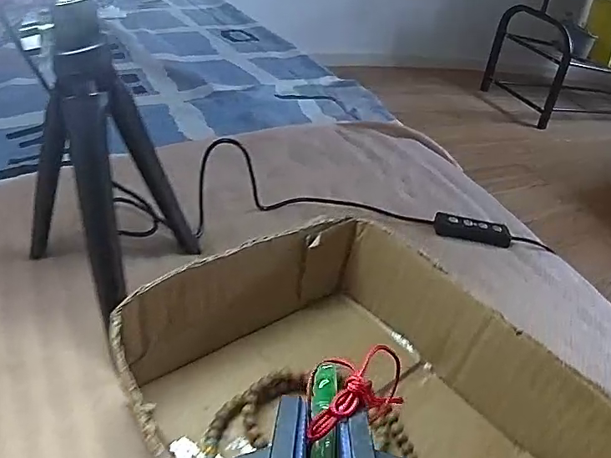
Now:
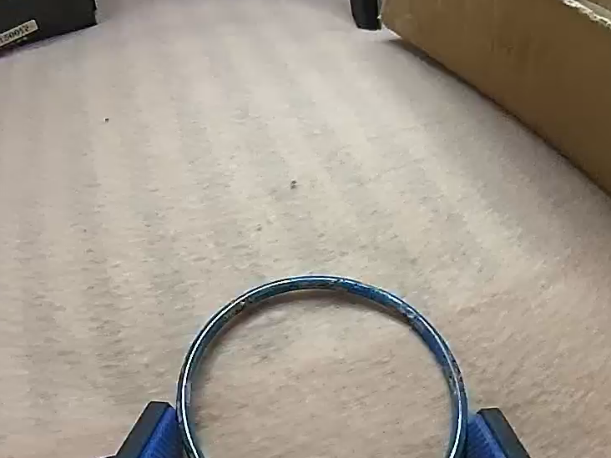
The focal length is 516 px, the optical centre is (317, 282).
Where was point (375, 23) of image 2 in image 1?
hidden
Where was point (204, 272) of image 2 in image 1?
out of view
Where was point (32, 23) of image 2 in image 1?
out of view
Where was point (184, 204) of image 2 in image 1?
out of view
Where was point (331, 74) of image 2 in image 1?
out of view
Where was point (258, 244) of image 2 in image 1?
out of view
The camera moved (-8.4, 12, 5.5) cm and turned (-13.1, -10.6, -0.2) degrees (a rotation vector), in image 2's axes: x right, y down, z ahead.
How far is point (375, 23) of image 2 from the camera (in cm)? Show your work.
Match in image 1: hidden, so can't triangulate
Depth ≈ 23.8 cm
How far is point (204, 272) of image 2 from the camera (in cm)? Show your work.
Match in image 1: out of view, so can't triangulate
Depth ≈ 14.3 cm
